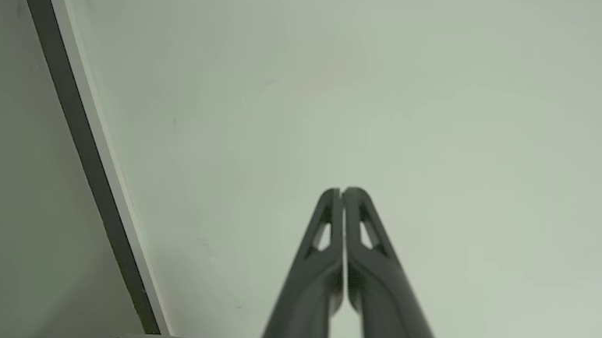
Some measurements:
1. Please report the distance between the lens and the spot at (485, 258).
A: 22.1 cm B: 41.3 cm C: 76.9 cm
C
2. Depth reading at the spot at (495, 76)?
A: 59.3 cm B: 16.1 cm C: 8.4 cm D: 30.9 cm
A
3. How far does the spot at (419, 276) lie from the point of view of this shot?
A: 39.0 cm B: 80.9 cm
B
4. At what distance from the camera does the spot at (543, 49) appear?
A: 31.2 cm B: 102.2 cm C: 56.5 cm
C
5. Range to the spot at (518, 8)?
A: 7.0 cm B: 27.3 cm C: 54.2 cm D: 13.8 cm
C
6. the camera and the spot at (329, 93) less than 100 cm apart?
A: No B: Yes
B
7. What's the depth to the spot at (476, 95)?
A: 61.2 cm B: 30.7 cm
A
